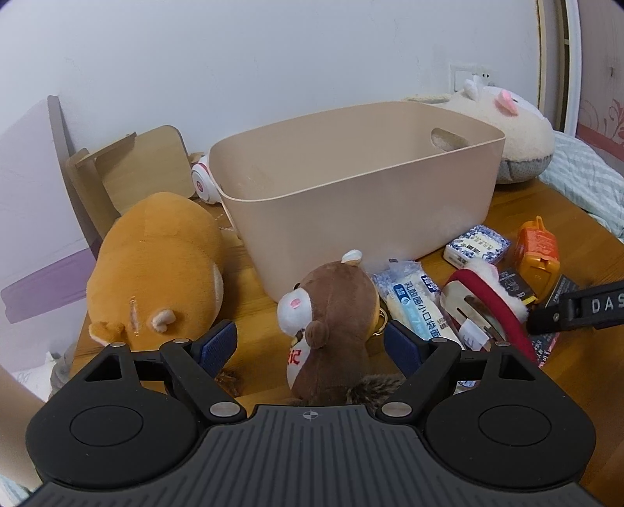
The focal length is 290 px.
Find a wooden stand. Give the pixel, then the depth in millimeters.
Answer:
(136, 171), 410 millimeters

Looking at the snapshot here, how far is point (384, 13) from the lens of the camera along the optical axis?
1.298 ft

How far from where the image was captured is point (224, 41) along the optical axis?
1.213 feet

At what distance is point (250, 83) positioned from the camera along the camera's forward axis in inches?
16.86

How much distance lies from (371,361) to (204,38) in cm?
51.3

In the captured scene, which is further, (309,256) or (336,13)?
(336,13)

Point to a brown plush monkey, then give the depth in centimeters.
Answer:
[335, 316], 17.2 centimeters

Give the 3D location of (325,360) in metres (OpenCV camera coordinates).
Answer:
(0.008, 0.059, 0.158)

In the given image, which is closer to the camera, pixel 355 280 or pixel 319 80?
pixel 355 280

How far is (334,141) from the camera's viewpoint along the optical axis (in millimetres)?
371

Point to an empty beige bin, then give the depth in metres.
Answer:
[362, 210], 0.200 metres

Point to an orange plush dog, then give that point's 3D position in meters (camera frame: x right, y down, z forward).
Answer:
(155, 265), at (-0.111, 0.007, 0.186)

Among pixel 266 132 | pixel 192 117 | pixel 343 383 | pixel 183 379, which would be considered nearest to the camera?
pixel 183 379

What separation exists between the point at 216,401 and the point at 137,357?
0.043 metres

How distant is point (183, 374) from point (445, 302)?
7.29 inches

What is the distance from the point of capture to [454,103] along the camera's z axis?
348mm

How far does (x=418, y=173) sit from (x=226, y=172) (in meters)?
0.218

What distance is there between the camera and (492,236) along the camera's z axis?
0.854 ft

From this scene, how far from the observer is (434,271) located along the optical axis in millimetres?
266

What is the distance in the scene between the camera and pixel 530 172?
0.310 m

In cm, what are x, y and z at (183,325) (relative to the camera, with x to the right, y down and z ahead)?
(-8.9, 4.8, 18.4)
